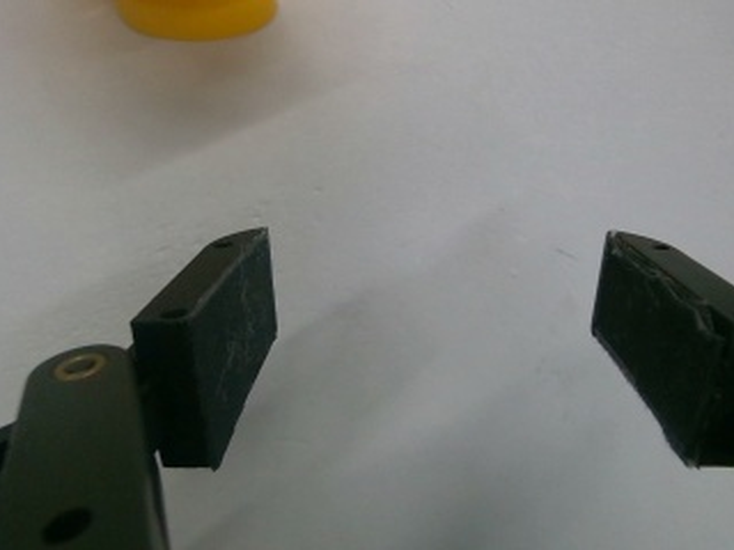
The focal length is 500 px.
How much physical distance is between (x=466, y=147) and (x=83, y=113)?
0.12 metres

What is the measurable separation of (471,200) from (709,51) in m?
0.13

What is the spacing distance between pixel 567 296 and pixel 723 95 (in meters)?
0.11

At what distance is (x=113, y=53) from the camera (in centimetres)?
16.1

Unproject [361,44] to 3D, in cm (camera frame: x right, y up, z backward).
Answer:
(-0.2, 7.9, -17.1)

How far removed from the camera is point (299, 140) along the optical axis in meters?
0.15

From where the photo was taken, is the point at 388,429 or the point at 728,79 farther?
the point at 728,79

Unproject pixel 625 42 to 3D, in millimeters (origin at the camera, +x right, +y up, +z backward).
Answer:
(99, 90, -183)

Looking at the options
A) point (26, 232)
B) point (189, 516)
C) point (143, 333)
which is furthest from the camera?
point (26, 232)

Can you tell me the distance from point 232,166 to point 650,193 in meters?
0.13

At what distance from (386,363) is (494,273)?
4.2cm

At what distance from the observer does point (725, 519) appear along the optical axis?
0.12m

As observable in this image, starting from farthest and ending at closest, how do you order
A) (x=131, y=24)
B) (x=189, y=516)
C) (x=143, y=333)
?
(x=131, y=24) → (x=189, y=516) → (x=143, y=333)

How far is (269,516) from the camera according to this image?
0.382ft

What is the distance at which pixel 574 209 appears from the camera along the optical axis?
0.15 m

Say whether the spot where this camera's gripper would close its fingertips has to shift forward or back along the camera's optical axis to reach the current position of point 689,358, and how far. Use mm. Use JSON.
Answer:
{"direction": "back", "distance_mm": 33}

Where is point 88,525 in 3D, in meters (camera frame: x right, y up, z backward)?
(-0.027, -0.025, -0.051)

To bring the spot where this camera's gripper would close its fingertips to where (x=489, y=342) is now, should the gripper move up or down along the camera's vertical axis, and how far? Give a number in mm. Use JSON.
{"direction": "down", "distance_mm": 23}

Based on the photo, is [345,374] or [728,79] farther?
[728,79]

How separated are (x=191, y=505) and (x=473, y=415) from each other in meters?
0.07

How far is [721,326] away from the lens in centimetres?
6.9

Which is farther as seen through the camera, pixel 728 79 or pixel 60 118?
pixel 728 79

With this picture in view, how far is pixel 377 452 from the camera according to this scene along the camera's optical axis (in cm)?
12.3

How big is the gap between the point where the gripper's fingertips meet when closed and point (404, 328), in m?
0.03

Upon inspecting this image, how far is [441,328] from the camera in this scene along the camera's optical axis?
136mm

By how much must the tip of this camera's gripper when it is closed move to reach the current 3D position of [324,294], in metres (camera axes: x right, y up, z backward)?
(-0.024, -0.010, -0.030)

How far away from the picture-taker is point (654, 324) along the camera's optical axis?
3.28 inches
